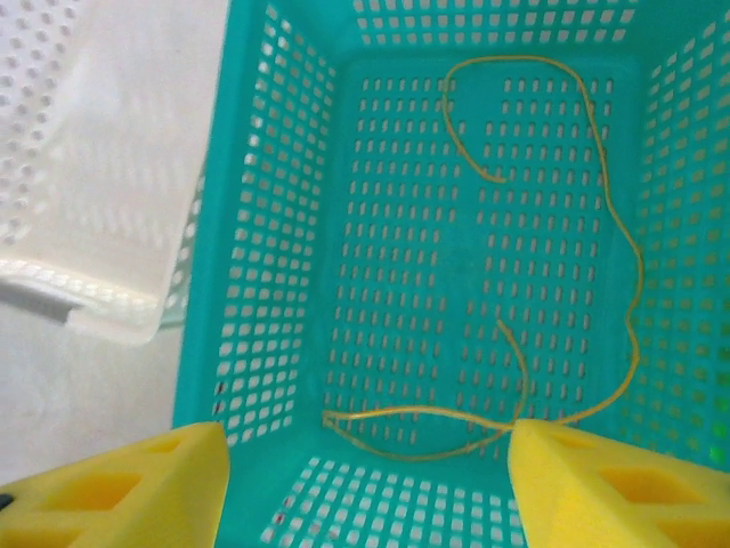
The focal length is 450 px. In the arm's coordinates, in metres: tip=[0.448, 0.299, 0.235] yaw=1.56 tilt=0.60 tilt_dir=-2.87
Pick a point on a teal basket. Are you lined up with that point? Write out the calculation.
Teal basket: pixel (361, 262)
Where the gripper would land if lowered vertically: (426, 363)
Offset right in the picture ≈ -0.044 m
Offset up in the picture ≈ 0.070 m
Picture right, in the arm's axes = (cos(yaw), sin(yaw)) = (cos(1.56), sin(1.56)) = (0.011, 1.000)
Picture up, in the arm's axes = (-sin(yaw), cos(yaw)) = (-1.000, 0.011)
Move = offset right × picture right + offset up × picture up = -0.044 × (0.011, 1.000) + 0.070 × (-1.000, 0.011) = (-0.070, -0.043) m
Goal = tip + move = (0.448, 0.299) + (-0.070, -0.043) = (0.378, 0.256) m
Length of the move = √((-0.070)² + (-0.043)²) = 0.082 m
Lined up (within 0.02 m)? 0.082 ≥ 0.02, so no
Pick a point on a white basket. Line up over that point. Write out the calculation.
White basket: pixel (107, 80)
Where the gripper would land if lowered vertically: (426, 363)
Offset right in the picture ≈ -0.259 m
Offset up in the picture ≈ 0.234 m
Picture right, in the arm's axes = (cos(yaw), sin(yaw)) = (cos(1.56), sin(1.56)) = (0.011, 1.000)
Picture up, in the arm's axes = (-sin(yaw), cos(yaw)) = (-1.000, 0.011)
Move = offset right × picture right + offset up × picture up = -0.259 × (0.011, 1.000) + 0.234 × (-1.000, 0.011) = (-0.237, -0.256) m
Goal = tip + move = (0.448, 0.299) + (-0.237, -0.256) = (0.211, 0.043) m
Length of the move = √((-0.237)² + (-0.256)²) = 0.349 m
Lined up before the move (within 0.02 m)? 0.349 ≥ 0.02, so no
